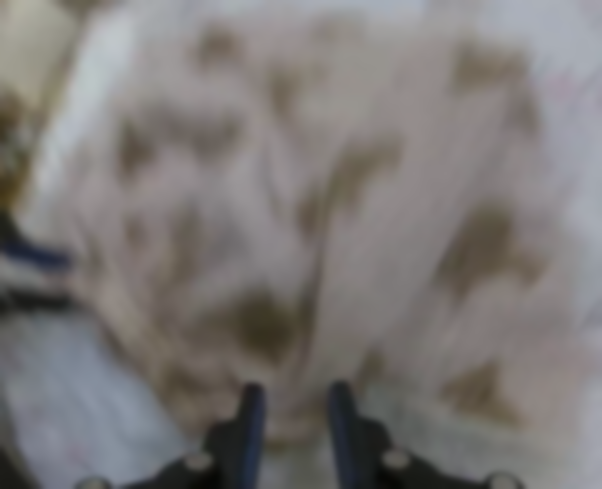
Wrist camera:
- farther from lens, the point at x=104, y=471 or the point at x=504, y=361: point at x=104, y=471
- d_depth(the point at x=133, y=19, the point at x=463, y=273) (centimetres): 22.8
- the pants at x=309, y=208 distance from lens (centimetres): 18.1
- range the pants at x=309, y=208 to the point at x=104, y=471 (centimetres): 22.2
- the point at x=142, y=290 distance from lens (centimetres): 20.0
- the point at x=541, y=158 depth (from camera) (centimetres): 14.6
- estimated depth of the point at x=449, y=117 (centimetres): 17.1
